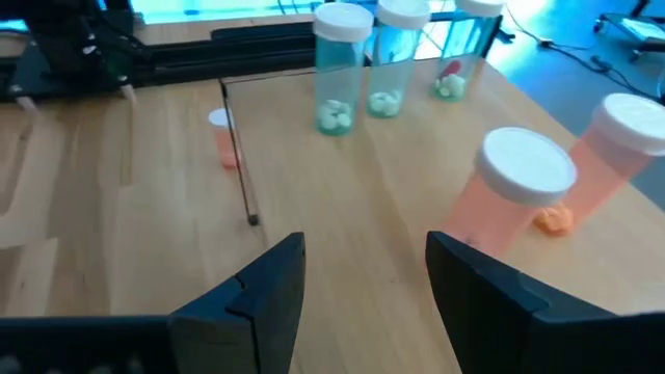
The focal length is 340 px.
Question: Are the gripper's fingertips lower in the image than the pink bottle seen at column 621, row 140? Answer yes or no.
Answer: Yes.

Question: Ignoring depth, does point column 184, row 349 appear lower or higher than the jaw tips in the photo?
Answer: Lower.

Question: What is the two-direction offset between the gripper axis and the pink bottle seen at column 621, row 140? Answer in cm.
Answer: right: 8.5 / up: 3.1

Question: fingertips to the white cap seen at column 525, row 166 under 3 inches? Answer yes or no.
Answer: Yes.

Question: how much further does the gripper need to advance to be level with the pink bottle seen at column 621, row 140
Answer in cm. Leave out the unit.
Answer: 1.6

